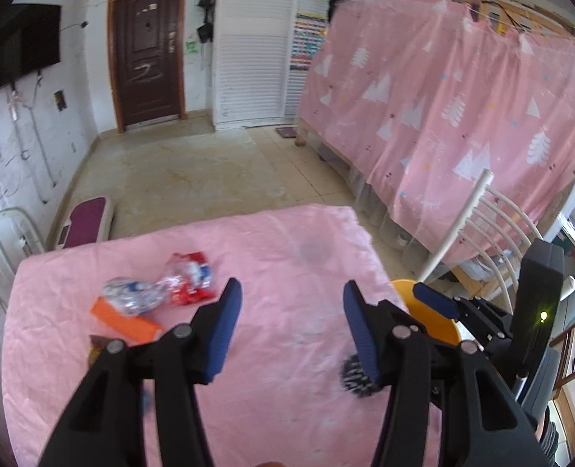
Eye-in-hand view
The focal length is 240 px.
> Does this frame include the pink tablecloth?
Yes.
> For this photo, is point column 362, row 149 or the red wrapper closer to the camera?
The red wrapper.
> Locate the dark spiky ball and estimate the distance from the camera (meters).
column 356, row 377, 0.19 meters
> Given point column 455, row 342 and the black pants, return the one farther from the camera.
This photo doesn't show any black pants.
